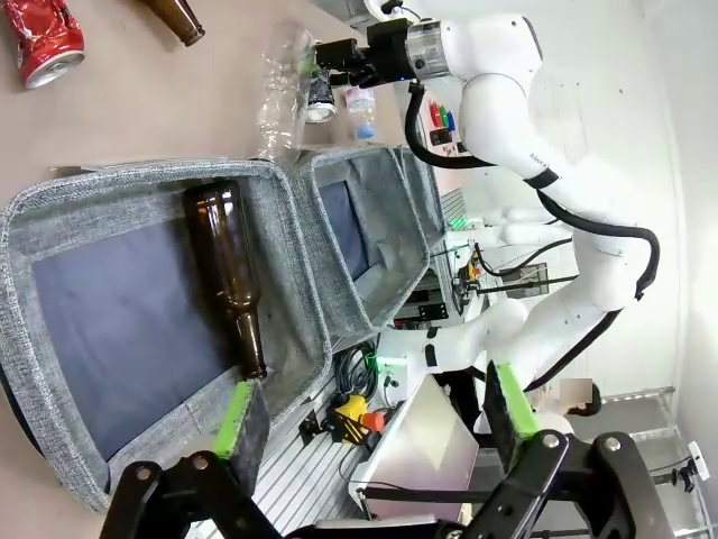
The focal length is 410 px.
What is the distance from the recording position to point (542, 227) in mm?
1876

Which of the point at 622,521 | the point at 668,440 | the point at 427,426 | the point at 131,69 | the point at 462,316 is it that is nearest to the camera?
the point at 622,521

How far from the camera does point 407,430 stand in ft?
3.19

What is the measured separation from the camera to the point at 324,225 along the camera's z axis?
0.44 meters

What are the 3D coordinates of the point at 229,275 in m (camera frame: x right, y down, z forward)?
(-0.118, 0.000, 0.358)

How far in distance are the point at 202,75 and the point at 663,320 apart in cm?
384.5

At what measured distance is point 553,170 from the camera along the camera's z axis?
0.46 metres

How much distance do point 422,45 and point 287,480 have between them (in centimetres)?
70.5

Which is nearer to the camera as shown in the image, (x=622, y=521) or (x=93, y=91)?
(x=622, y=521)

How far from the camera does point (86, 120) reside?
0.26m

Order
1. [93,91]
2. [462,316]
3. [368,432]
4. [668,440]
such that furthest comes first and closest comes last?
[668,440]
[462,316]
[368,432]
[93,91]

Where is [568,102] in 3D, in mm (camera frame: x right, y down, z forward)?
(1606, -1327, 2647)

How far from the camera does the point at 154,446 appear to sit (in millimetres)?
285

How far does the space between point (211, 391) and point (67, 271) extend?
0.18 meters

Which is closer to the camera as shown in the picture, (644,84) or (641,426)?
(644,84)

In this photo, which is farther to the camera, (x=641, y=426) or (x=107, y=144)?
(x=641, y=426)

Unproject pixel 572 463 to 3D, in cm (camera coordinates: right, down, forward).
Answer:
(5.4, 4.7, 8.5)

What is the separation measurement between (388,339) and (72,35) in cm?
94.5

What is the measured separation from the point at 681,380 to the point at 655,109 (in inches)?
97.66

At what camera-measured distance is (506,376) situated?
4.91 inches

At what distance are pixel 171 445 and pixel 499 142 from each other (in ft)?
1.56

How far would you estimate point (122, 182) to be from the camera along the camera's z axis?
0.731ft

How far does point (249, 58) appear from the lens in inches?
18.59
